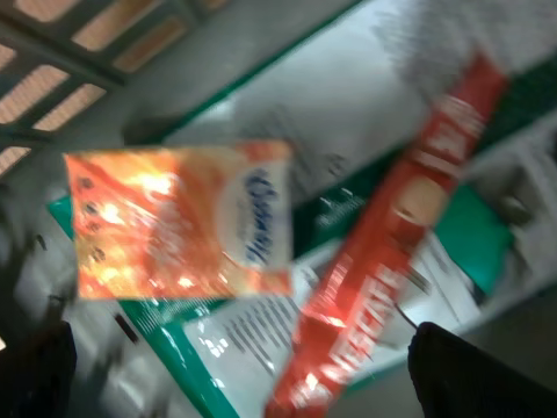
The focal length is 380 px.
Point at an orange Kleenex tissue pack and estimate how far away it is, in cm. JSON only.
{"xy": [182, 226], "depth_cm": 12.4}
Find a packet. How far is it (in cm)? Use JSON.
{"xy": [347, 309], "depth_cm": 14.0}
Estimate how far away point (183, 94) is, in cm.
14.3
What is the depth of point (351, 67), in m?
0.138
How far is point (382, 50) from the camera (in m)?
0.136
